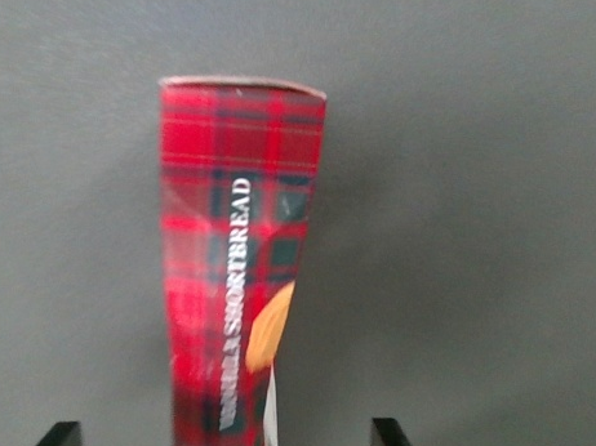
The photo places the box located at 238,282 at a depth of 5.4 inches.
Of the point at 132,166 and the point at 279,293, the lower depth value goes to the point at 279,293.
The segment joining the point at 69,361 and the box located at 238,282 has a length of 5.7 inches.
The distance between the lens and the point at 40,8 is 7.6 inches.
Comparing how far the point at 472,348 and the point at 201,328 are from the camera, the farther is the point at 472,348.
The camera is separated from the point at 69,361 by 9.2 inches.
The distance from the point at 472,348 to the point at 40,8 is 10.0 inches.
By my estimate, the point at 332,263 is 9.5 inches from the camera.
